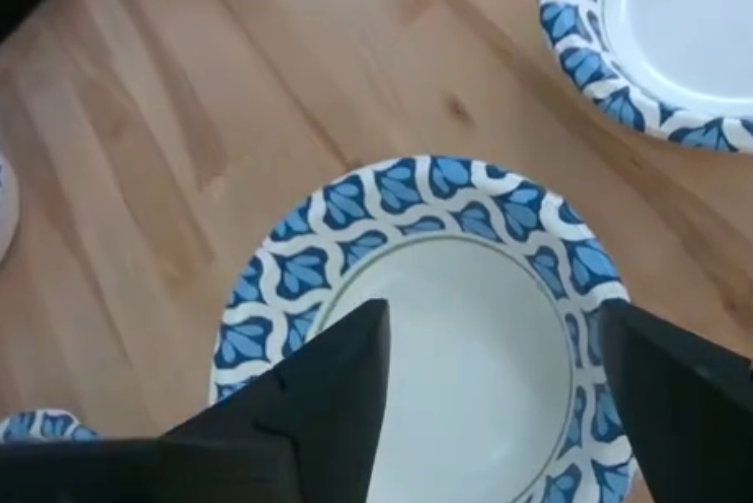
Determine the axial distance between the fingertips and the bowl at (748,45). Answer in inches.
approximately 6.7 inches
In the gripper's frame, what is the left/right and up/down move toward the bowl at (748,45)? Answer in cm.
12.6 centimetres right and 5.1 centimetres up
